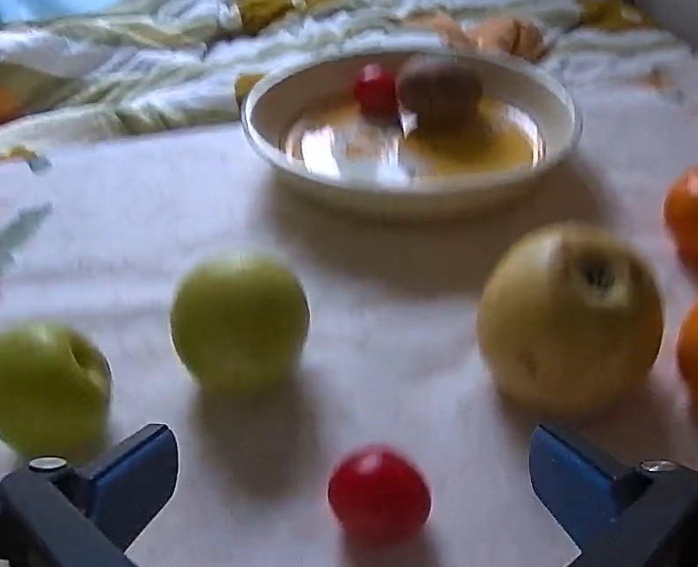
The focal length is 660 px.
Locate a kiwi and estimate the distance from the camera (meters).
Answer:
(439,90), 0.375 meters

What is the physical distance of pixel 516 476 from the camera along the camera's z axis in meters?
0.217

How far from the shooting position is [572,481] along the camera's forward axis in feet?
0.383

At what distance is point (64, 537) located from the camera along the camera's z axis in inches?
3.06

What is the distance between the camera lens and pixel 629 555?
73 millimetres

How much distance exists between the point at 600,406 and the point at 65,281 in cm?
25.0

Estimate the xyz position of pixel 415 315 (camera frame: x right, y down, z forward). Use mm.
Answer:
(28, 13, 281)

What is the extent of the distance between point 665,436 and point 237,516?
15.7 centimetres

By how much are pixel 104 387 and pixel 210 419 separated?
0.137ft

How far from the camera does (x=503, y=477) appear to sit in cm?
21.7

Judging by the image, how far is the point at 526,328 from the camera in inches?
8.47

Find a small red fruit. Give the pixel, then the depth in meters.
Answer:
(373, 86), 0.405 meters

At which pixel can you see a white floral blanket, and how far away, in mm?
(141, 213), 351 mm

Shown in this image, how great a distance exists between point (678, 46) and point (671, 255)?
0.825 meters

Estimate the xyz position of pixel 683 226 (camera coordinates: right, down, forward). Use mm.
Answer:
(159, -27, 287)

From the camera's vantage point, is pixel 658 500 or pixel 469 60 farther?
pixel 469 60

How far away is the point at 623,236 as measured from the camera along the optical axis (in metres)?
0.317

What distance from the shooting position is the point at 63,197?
1.216 ft

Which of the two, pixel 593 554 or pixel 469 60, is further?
pixel 469 60

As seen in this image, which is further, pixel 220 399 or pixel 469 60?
pixel 469 60

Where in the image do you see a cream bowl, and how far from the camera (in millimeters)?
(319, 186), 312 millimeters

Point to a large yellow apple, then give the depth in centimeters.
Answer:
(568, 315), 20.8 centimeters
